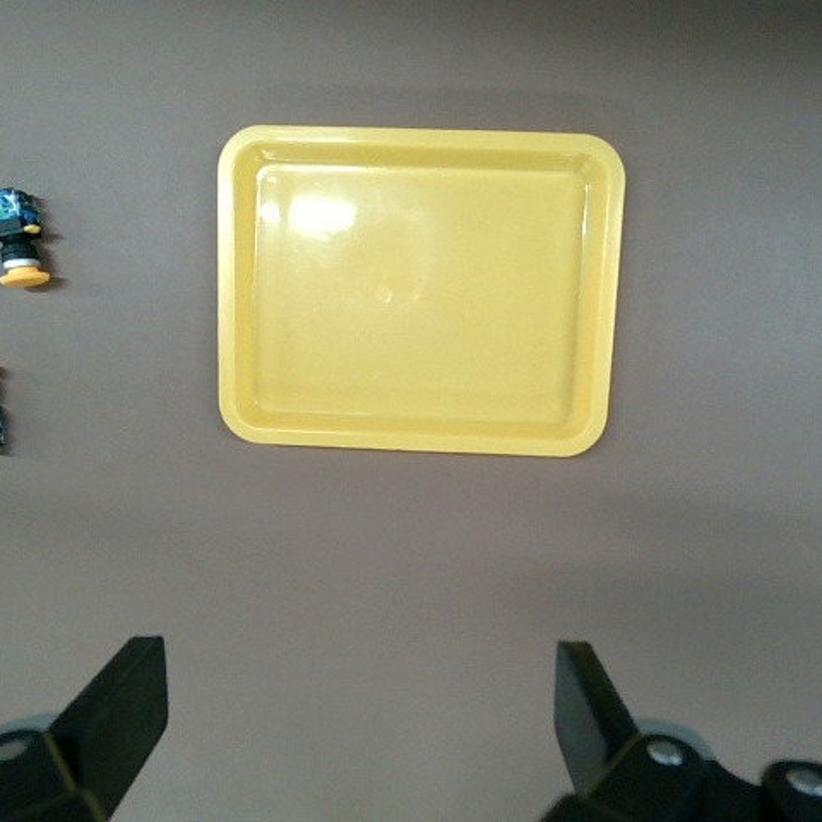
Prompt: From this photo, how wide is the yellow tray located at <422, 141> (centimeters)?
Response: 33.9 centimeters wide.

